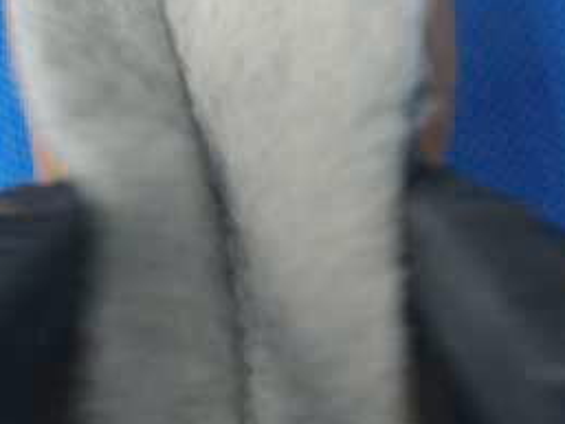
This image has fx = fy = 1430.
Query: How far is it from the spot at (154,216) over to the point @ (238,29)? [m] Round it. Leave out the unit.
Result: 0.02
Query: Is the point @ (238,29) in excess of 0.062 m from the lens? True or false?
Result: True
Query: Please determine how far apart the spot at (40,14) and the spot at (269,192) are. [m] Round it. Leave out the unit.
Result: 0.03
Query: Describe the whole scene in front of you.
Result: The view is very close up and blurry, filled mostly by two pale, soft-looking upright shapes with a dark line between them. Dark shapes sit at the lower left and lower right, and blue shows behind them at the top. It is too blurred to say for certain what the objects are.
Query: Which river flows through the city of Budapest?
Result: The Danube
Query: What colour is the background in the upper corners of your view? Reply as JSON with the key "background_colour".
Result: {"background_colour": "blue"}
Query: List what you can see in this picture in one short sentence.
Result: I can see two pale grey, fuzzy-looking strips, dark shapes on either side, some brownish-orange edges and a blue background.
